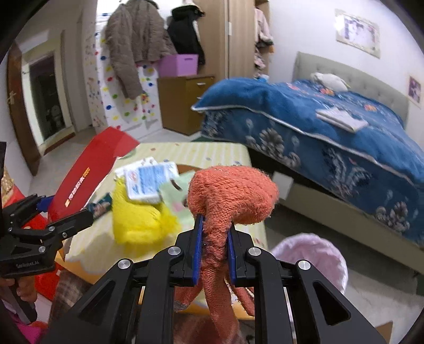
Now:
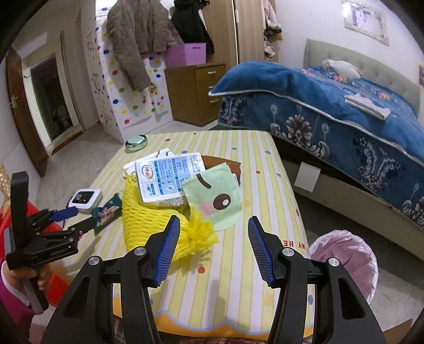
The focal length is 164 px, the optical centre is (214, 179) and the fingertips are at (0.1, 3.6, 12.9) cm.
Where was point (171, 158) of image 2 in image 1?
[152, 166]
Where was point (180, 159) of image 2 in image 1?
[159, 167]
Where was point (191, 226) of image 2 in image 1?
[162, 219]
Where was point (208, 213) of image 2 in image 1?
[178, 209]
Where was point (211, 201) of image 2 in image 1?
[181, 200]
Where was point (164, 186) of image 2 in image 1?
[146, 188]
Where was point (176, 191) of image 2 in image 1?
[155, 191]
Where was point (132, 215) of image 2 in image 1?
[121, 210]
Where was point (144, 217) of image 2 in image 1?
[130, 212]
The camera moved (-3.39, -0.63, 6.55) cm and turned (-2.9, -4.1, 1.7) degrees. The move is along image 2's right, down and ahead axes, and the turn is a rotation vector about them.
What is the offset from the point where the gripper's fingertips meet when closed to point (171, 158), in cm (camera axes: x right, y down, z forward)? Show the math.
Match in image 1: (152, 166)
Lens distortion: small
Corrected for the turn = (152, 166) rotated by (2.9, 4.1, -1.7) degrees = (164, 160)
Shift in x = 164 - 171 = -7 px, too small to triangulate
Estimated depth ≈ 24.5 cm
Right of the camera ≈ -6.6 cm
Down from the camera ≈ -3.3 cm
From the fingertips = (right, down, depth) - fingertips = (-6.6, -3.3, 24.5) - (0.1, 3.6, 12.9) = (-6.7, -6.9, 11.6) cm
If I closed now, would that point be between the fingertips? no
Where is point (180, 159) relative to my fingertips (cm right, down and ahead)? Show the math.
Match in image 1: (159, 167)
Lens distortion: small
Corrected for the turn = (159, 167) rotated by (2.9, 4.1, -1.7) degrees = (171, 160)
Shift in x = 171 - 180 = -9 px, too small to triangulate
Estimated depth ≈ 25.2 cm
Right of the camera ≈ -5.4 cm
Down from the camera ≈ -3.2 cm
From the fingertips = (right, down, depth) - fingertips = (-5.4, -3.2, 25.2) - (0.1, 3.6, 12.9) = (-5.5, -6.8, 12.3) cm
If I closed now, would that point be between the fingertips? no
